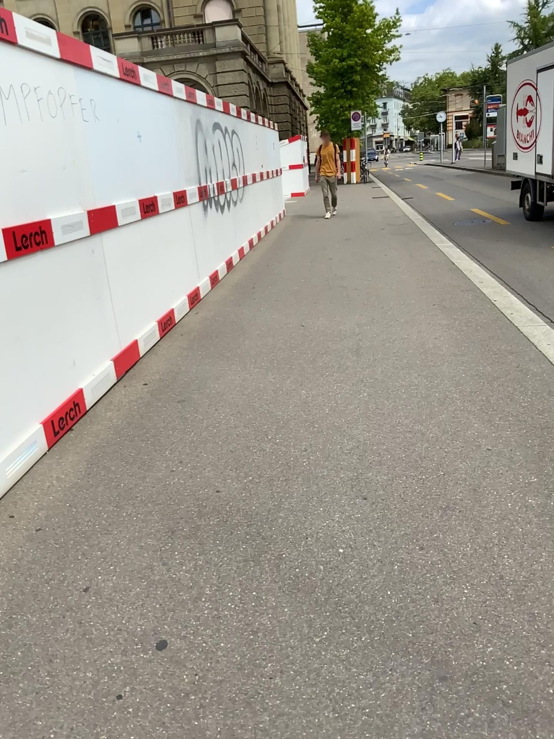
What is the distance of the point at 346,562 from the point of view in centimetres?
217

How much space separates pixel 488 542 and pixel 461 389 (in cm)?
153

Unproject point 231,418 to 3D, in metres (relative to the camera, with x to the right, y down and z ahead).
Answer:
(-0.26, 0.29, 3.43)

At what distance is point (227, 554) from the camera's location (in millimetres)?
2252

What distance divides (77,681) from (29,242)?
7.19ft

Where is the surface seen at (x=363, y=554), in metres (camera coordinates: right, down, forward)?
(0.31, 0.67, 2.21)

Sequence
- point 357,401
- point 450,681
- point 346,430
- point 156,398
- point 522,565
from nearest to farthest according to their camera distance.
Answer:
1. point 450,681
2. point 522,565
3. point 346,430
4. point 357,401
5. point 156,398

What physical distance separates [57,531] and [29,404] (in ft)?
2.93

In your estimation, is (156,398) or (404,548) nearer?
(404,548)

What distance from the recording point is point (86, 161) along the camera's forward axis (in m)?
3.88

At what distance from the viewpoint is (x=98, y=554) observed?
2295mm

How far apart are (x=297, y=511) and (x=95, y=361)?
1.98 m

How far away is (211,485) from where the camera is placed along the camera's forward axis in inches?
108

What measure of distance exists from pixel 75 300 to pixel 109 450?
103cm

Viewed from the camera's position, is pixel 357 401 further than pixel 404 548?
Yes

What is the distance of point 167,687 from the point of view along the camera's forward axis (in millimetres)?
1699

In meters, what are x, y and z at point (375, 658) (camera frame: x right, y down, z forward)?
(0.28, 0.83, 1.76)

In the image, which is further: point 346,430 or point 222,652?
point 346,430

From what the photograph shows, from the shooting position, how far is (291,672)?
173 cm

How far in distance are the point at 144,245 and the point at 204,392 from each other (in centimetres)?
170

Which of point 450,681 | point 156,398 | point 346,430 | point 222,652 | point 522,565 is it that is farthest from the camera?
point 156,398

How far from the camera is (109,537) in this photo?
2.40 m

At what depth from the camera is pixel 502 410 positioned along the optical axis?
3.34 meters
